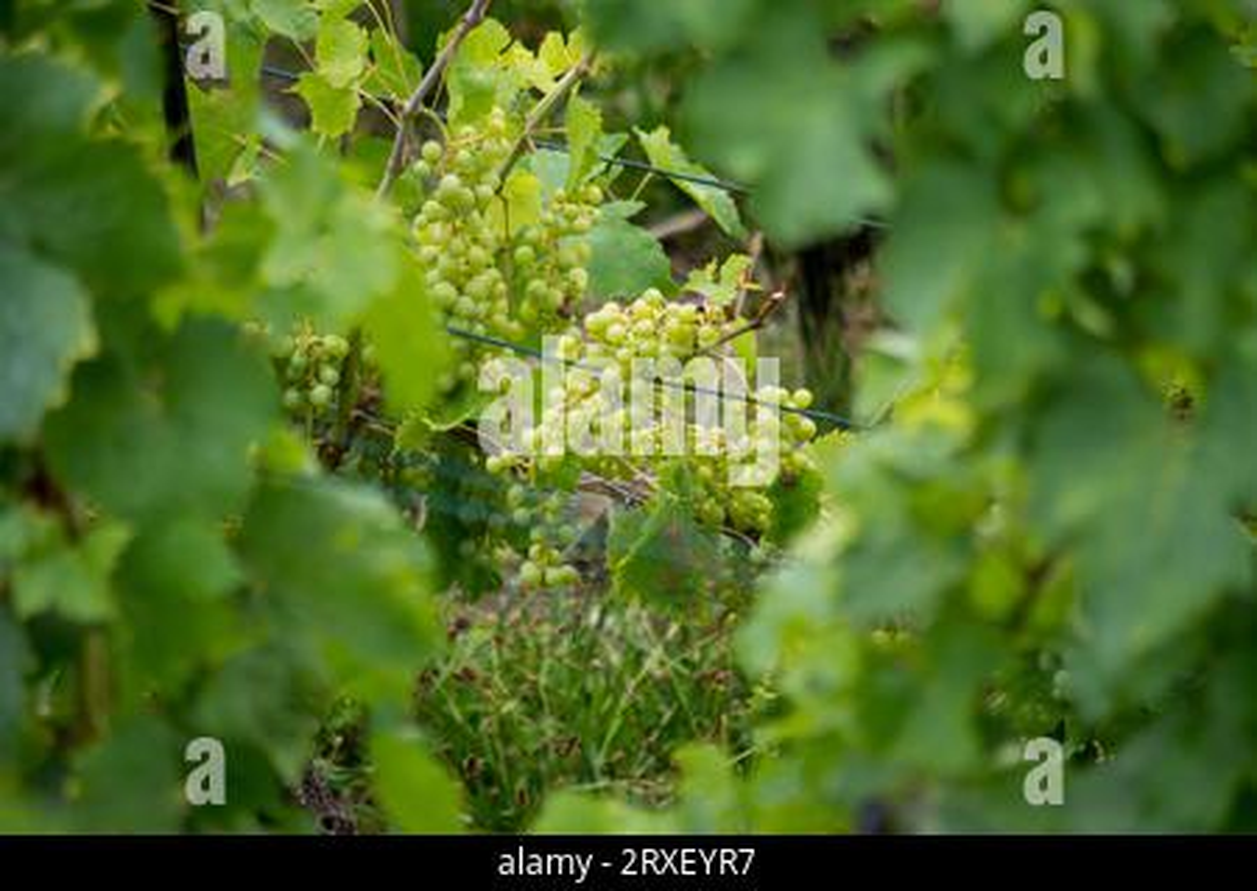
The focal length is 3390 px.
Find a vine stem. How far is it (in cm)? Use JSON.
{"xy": [548, 107], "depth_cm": 201.9}
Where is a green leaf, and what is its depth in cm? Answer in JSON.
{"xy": [797, 127], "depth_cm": 129.4}
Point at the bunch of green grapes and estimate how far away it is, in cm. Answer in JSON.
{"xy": [660, 423], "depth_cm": 196.9}
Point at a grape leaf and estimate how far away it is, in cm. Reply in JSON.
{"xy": [166, 425], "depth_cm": 136.8}
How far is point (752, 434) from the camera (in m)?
1.981
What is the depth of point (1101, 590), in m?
1.302
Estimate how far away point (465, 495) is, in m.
2.126
